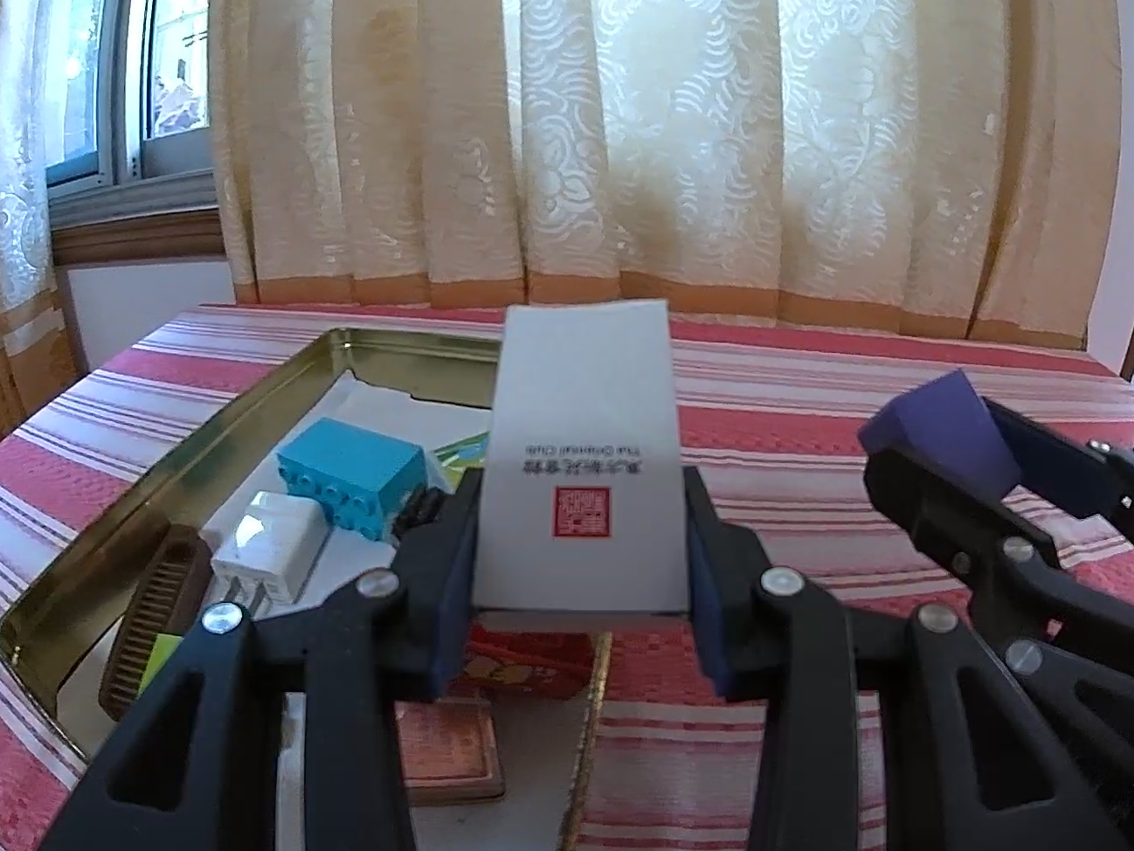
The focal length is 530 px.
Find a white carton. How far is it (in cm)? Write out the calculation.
Location: (583, 513)
Opposite edges: (485, 469), (680, 462)
Size in pixels = sqrt((680 - 485)^2 + (469 - 462)^2) = 195 px
Real size ≈ 3.9 cm
Distance from the camera = focal length * real size / size in pixels = 530 * 3.9 / 195 = 10.6 cm
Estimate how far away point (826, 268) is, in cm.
49.1
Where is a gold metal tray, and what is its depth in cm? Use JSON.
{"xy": [238, 438], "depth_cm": 23.1}
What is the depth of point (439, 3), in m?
0.378
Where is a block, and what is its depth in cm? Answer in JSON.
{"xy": [359, 473], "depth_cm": 21.3}
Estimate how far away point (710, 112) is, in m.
0.420
